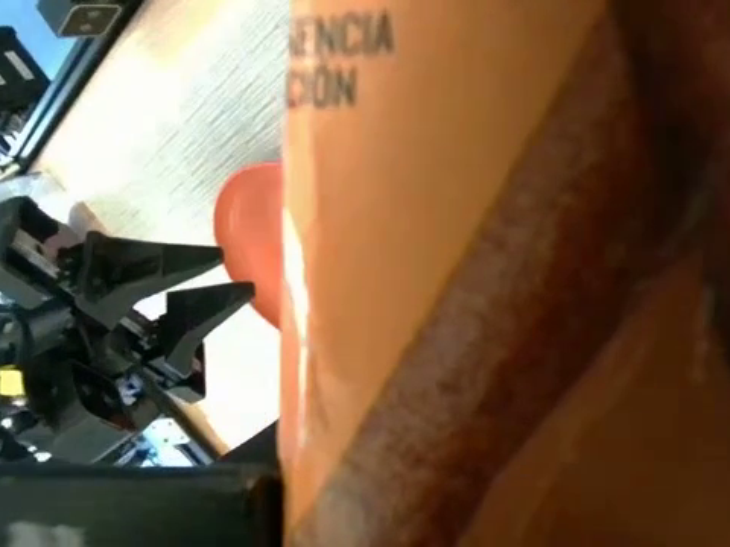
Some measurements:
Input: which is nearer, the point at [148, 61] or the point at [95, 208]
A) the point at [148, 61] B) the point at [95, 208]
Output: A)
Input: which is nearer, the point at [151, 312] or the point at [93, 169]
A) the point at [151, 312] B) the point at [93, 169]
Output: A)
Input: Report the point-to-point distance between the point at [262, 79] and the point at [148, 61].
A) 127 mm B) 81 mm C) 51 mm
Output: A)
